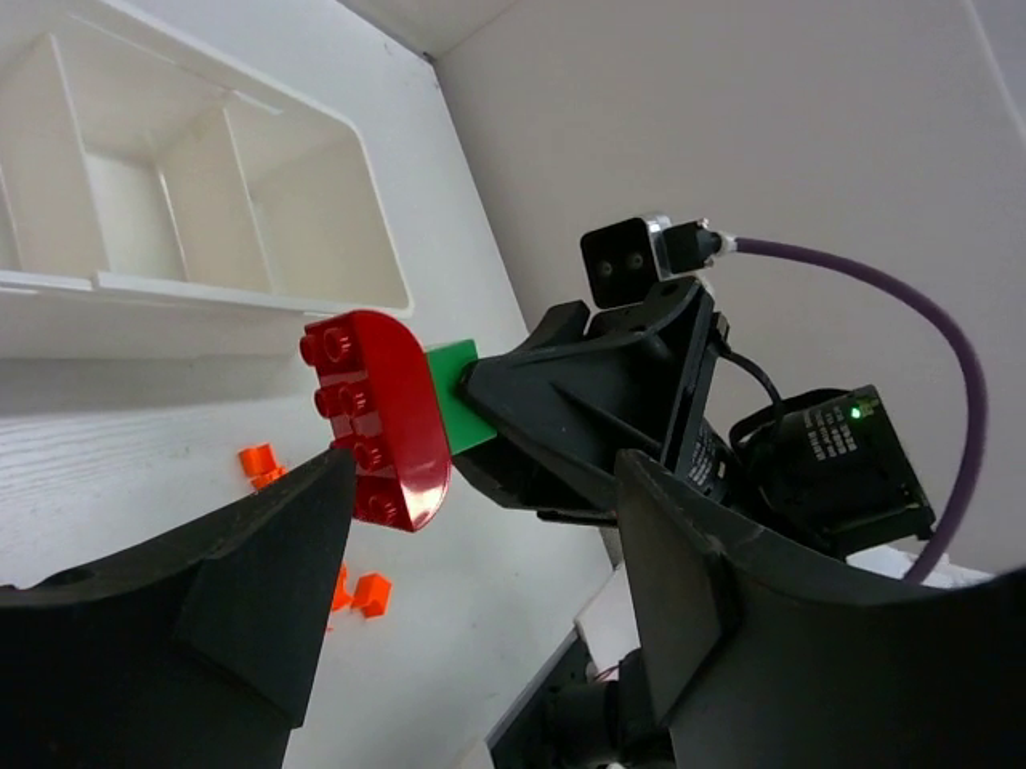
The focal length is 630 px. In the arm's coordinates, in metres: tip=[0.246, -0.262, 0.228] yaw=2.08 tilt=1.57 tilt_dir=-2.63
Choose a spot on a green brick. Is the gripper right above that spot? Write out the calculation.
Green brick: at (468, 431)
Going straight down, the gripper lands at: (28, 636)
Offset right in the picture ~ 0.021 m
Offset up in the picture ~ 0.031 m
Picture right, in the arm's axes = (cos(yaw), sin(yaw)) = (cos(2.08), sin(2.08)) = (-0.487, 0.873)
Picture up, in the arm's axes = (-sin(yaw), cos(yaw)) = (-0.873, -0.487)
Move = offset right * picture right + offset up * picture up = 0.021 * (-0.487, 0.873) + 0.031 * (-0.873, -0.487) = (-0.037, 0.003) m
Target = tip + move = (0.246, -0.262) + (-0.037, 0.003) = (0.209, -0.259) m
Length of the move = sqrt((-0.037)**2 + 0.003**2) = 0.037 m
Lined up (within 0.02 m)? 0.037 >= 0.02, so no
